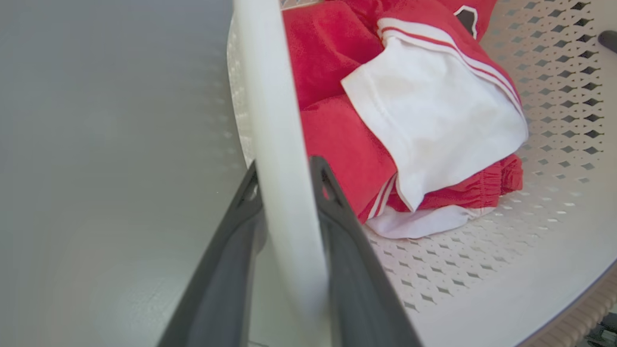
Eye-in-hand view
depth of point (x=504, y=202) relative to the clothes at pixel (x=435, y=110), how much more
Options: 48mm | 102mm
48mm
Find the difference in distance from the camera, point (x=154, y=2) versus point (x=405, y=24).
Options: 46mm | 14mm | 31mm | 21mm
31mm
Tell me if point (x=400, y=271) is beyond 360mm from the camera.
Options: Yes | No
No
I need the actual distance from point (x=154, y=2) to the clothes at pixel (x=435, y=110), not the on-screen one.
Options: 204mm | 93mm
204mm
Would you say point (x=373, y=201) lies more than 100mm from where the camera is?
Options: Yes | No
Yes
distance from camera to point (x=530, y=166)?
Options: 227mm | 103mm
227mm
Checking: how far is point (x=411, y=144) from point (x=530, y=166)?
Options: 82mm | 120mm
120mm
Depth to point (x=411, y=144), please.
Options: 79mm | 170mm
170mm
